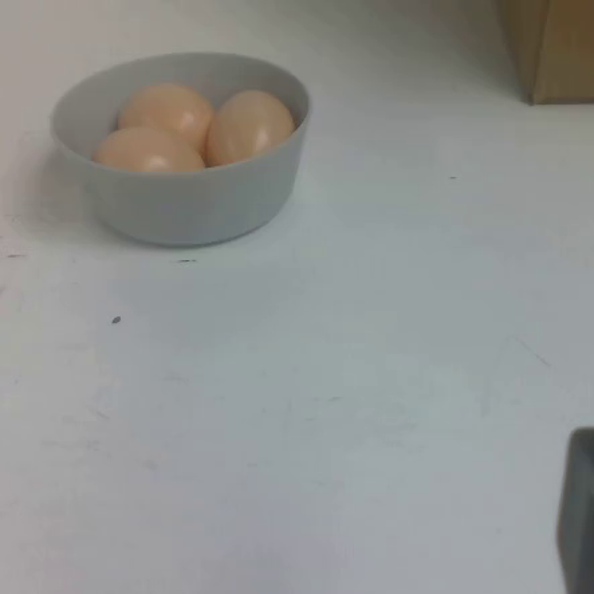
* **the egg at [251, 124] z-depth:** 36.9 cm
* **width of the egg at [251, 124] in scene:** 4.0 cm
